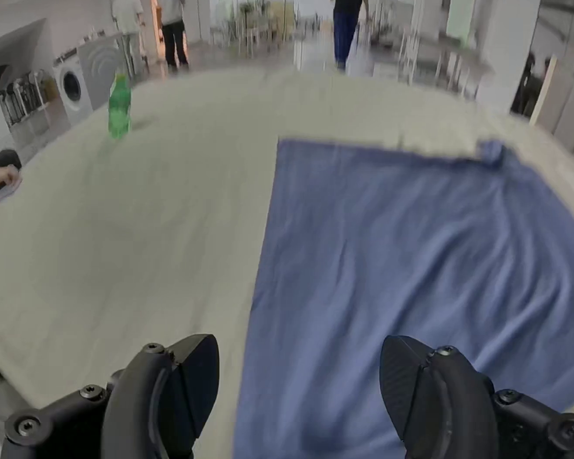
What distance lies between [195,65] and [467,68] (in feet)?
15.45

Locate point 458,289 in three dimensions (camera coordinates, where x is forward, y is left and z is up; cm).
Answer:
(23.8, -19.9, -7.1)

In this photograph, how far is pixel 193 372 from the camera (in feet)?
0.28

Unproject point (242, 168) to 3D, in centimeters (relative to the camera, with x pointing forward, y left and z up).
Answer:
(39.0, 7.2, 9.8)

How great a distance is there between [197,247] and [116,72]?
2683mm

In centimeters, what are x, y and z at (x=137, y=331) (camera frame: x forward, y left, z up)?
(20.8, 15.1, -10.1)

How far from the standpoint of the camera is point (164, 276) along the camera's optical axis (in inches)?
9.96

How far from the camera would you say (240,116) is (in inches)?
21.37

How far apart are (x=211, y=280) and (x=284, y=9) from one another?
23.334 feet

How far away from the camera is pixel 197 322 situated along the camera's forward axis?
21.9 cm

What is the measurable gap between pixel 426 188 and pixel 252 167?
0.942ft

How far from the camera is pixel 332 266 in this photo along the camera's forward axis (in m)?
0.27

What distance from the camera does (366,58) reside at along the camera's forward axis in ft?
13.46

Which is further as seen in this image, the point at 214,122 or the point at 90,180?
the point at 214,122

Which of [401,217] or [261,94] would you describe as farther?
[261,94]

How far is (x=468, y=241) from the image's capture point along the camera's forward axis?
0.29 meters

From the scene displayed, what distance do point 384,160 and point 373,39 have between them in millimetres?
7310

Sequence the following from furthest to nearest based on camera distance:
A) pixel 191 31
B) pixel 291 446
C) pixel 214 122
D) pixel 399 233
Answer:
pixel 191 31 → pixel 214 122 → pixel 399 233 → pixel 291 446

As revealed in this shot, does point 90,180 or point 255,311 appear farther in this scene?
point 90,180

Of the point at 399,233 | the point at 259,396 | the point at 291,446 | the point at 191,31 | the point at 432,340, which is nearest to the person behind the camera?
the point at 291,446

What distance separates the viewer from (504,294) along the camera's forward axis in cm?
22.6

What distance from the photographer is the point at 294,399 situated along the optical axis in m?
0.17

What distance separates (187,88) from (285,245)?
81.2cm
